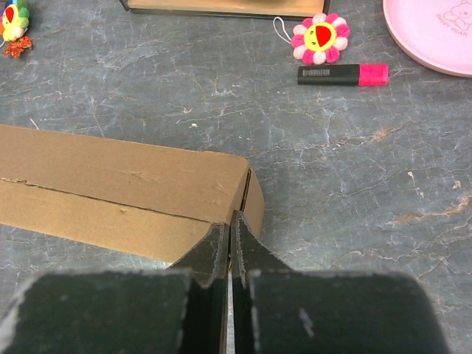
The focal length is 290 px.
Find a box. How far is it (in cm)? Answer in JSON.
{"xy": [148, 200], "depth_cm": 16.8}
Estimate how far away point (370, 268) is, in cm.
30.7
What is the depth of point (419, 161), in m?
0.325
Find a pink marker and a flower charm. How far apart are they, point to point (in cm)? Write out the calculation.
Pink marker: pixel (351, 74), depth ≈ 34.5 cm
Flower charm: pixel (320, 37), depth ≈ 36.1 cm
Difference in the image plane ≈ 6.1 cm
Depth difference = 36.1 − 34.5 = 1.6 cm
Straight-line distance = √(difference in the image plane² + depth difference²) = √(6.1² + 1.6²) = 6.3 cm
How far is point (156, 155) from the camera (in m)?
0.197
